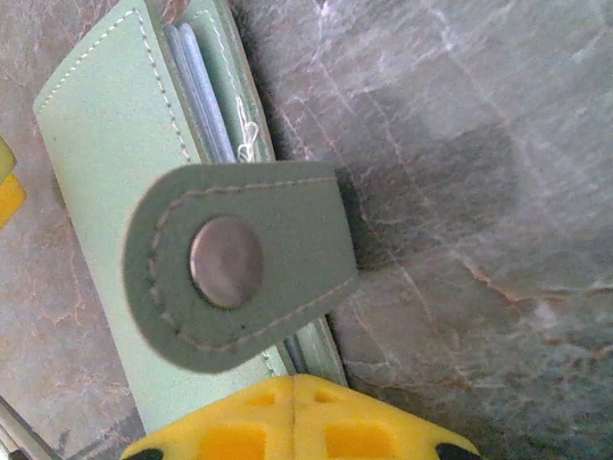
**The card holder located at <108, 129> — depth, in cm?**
10.6

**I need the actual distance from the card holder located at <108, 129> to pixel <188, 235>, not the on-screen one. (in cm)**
6.9

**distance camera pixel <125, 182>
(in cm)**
10.7

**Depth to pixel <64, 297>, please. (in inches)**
8.5

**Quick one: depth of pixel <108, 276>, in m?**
0.127

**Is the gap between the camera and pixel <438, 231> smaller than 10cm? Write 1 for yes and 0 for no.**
1

